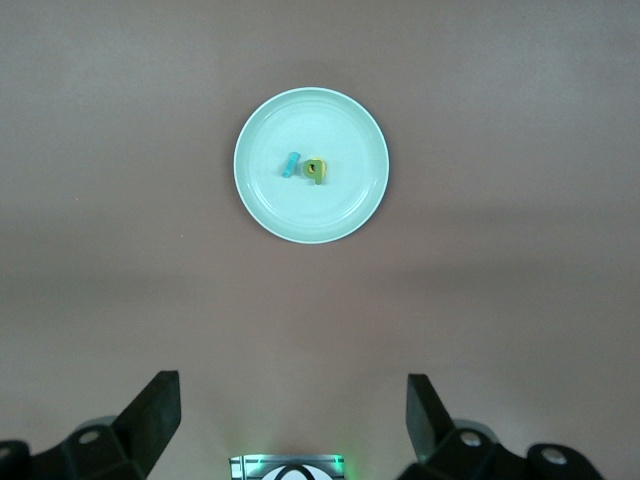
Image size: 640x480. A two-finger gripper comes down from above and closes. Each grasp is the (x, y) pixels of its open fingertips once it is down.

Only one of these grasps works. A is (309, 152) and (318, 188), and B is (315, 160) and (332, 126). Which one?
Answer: A

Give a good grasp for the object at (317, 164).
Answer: [[297, 157], [330, 180]]

